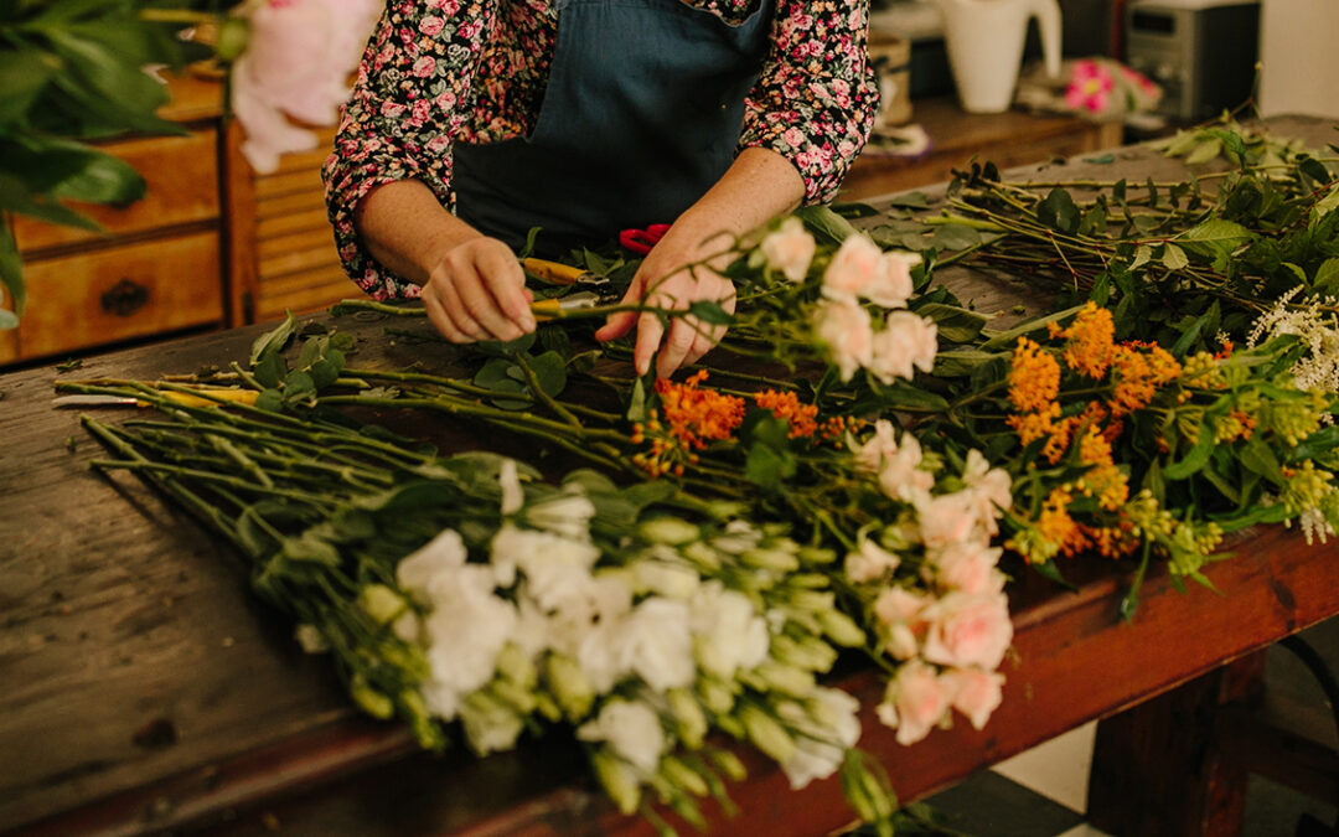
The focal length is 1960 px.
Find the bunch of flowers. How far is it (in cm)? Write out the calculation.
Location: (528, 602)
Endpoints: (86, 420), (883, 783)
Size in pixels = √((883 - 86)² + (783 - 420)²) = 876 px
True size ≈ 58.0 cm
Distance from the camera = focal length × true size / size in pixels = 1960 × 58.0 / 876 = 129.8 cm
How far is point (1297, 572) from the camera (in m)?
1.587
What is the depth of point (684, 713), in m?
1.259
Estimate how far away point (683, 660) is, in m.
1.253
